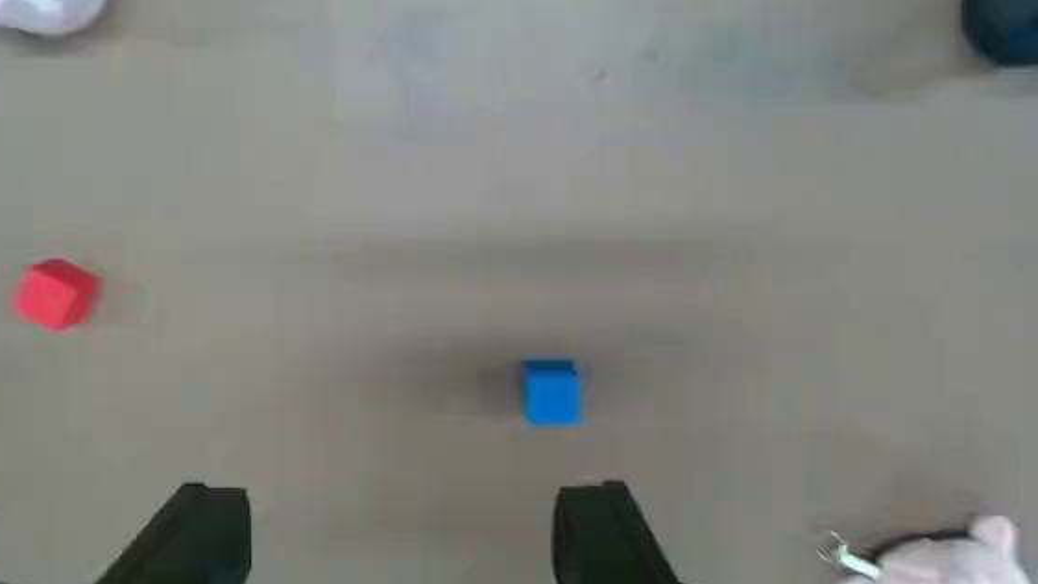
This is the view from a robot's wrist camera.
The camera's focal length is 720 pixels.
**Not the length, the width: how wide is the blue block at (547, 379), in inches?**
Looks like 1.4 in.

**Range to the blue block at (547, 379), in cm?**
Roughly 47.7 cm.

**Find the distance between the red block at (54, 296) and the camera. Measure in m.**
Estimated at 0.478 m.

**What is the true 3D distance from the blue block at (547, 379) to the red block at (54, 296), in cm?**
I'd say 33.6 cm.

